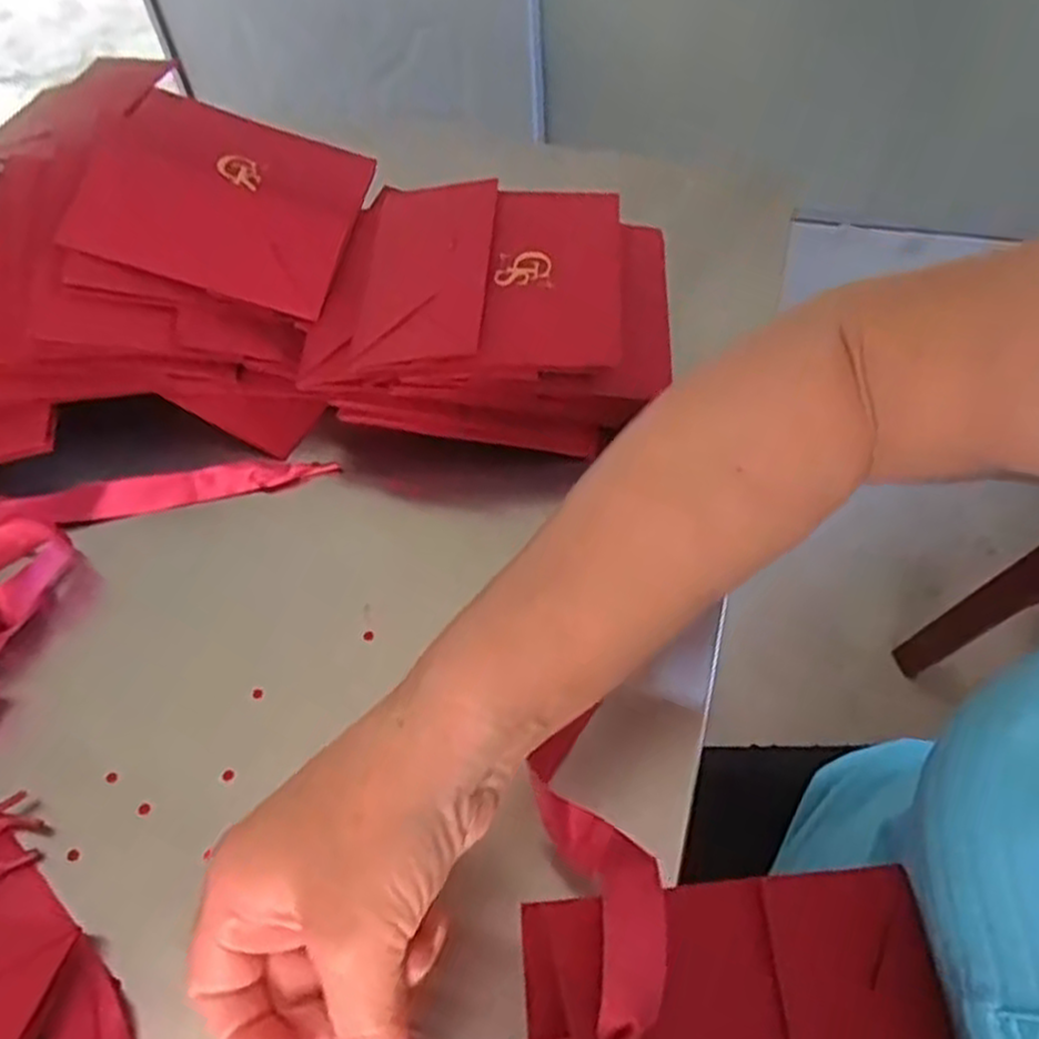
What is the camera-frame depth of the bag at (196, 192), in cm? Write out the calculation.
Opposite edges: (87, 165), (343, 249)
True size across the view ≈ 15.6 cm
Size in the image = √((343 − 87)² + (249 − 165)²) = 269 px
Focal length ≈ 810 px
Depth = focal length × true size ÷ size in the image = 810 × 15.6 ÷ 269 = 47.0 cm
